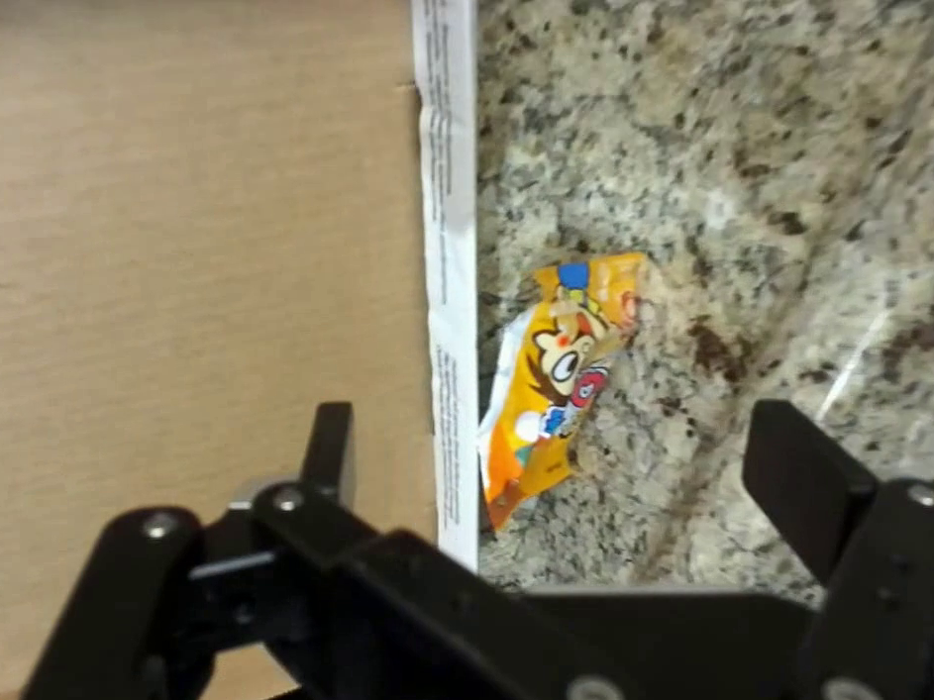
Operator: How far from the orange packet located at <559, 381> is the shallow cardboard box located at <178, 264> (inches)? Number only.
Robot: 6.0
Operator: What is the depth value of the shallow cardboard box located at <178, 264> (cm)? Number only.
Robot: 24.6
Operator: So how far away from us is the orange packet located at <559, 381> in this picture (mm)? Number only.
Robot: 293
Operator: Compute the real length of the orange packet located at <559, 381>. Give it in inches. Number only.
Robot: 5.0
